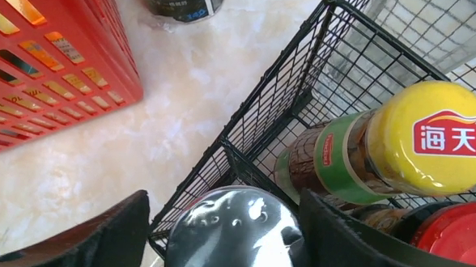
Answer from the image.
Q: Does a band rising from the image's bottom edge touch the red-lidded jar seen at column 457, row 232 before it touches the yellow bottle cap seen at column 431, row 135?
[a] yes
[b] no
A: a
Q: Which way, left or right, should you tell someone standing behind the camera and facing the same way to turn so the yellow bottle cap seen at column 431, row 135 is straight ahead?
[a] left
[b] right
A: b
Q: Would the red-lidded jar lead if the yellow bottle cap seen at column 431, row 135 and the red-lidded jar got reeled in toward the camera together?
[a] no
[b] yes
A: a
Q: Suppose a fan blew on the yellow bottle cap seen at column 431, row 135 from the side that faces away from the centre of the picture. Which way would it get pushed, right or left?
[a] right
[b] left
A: b
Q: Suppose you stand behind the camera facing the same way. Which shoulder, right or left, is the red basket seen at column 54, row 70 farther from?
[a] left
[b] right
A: b
